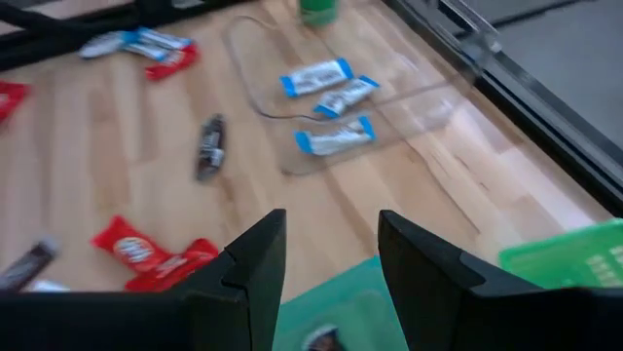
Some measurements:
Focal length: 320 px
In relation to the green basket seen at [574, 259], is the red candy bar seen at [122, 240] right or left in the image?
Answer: left
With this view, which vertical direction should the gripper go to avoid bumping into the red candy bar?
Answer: up
